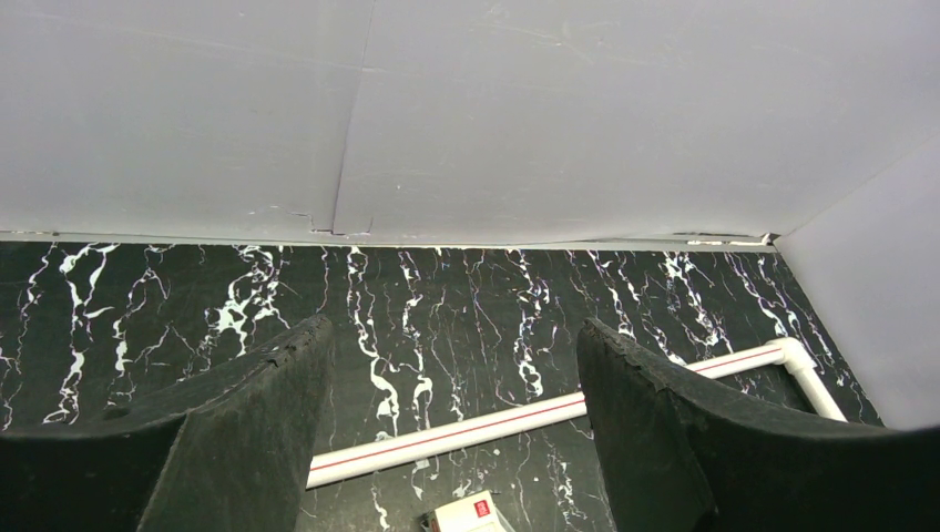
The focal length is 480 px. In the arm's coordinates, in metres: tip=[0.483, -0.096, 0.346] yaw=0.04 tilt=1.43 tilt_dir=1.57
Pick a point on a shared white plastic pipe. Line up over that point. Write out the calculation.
Shared white plastic pipe: pixel (357, 460)
Where the gripper would land: (342, 479)
Gap right in the image ≈ 0.011 m
Gap up in the image ≈ 0.016 m
Image right, in the arm's axes = (cos(yaw), sin(yaw)) = (cos(0.04), sin(0.04)) = (0.999, 0.040)
Image up, in the arm's axes = (-sin(yaw), cos(yaw)) = (-0.040, 0.999)
Move = gap right * image right + gap up * image up = 0.011 * (0.999, 0.040) + 0.016 * (-0.040, 0.999) = (0.010, 0.016) m
Goal = tip + move = (0.483, -0.096) + (0.010, 0.016) = (0.493, -0.080) m
Distance to move = sqrt(0.010^2 + 0.016^2) = 0.019 m
Lined up before the move (within 0.02 m)? 0.019 < 0.02, so yes
